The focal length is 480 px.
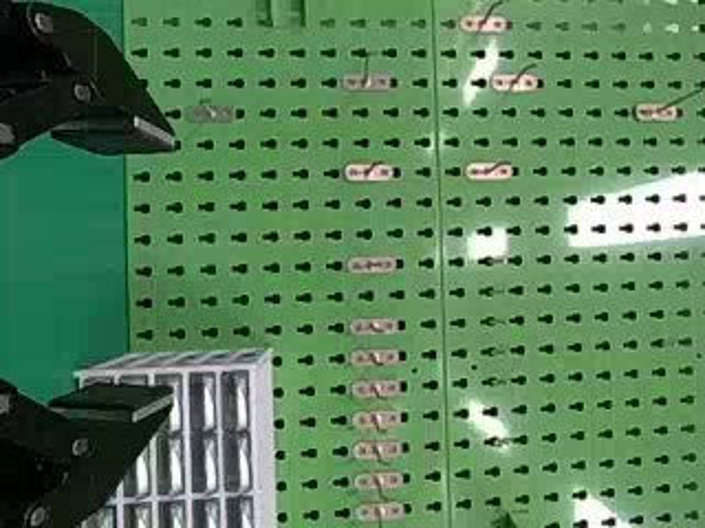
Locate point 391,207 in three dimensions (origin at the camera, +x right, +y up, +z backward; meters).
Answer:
(0.064, 0.092, -0.777)

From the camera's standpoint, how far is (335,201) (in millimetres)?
795

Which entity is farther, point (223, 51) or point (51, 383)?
point (223, 51)

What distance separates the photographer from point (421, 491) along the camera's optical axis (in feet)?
2.518

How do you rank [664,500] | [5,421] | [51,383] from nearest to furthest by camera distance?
[5,421] < [51,383] < [664,500]

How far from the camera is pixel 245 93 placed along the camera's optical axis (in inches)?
30.64

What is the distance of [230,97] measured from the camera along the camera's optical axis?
2.550 feet

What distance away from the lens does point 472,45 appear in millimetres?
788

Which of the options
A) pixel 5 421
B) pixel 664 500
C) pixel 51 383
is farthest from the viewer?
pixel 664 500

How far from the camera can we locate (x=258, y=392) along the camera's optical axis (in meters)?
0.652

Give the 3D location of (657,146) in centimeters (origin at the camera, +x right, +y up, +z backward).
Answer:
(52.8, 20.4, -79.0)

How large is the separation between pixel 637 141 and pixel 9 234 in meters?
0.914

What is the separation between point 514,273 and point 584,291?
12.6 cm

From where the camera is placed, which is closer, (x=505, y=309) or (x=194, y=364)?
(x=194, y=364)

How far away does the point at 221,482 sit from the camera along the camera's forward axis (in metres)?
0.607

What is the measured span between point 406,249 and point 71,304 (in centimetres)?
47.8

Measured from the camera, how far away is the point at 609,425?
77.6 cm

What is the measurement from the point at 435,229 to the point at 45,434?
2.320ft

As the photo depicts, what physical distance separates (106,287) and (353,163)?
41.4 centimetres

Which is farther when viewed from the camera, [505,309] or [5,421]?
[505,309]

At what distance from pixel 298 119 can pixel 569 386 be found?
24.82 inches

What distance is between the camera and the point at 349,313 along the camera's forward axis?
2.534 feet

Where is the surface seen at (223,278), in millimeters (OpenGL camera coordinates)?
(-203, -23, -769)
